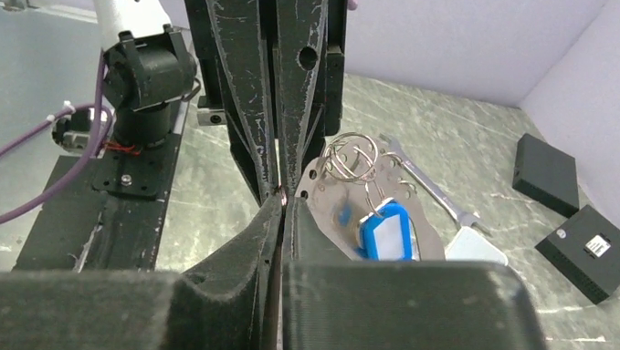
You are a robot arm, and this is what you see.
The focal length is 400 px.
distance from camera to the spot at pixel (x=150, y=192)	447mm.
the spot at pixel (x=457, y=155) minus the spot at pixel (x=607, y=266) depth	124mm.
lens-to-spot at pixel (x=606, y=229) distance	622mm.
the spot at pixel (x=87, y=214) depth (from camera)	411mm.
the spot at pixel (x=35, y=221) distance from lens	390mm.
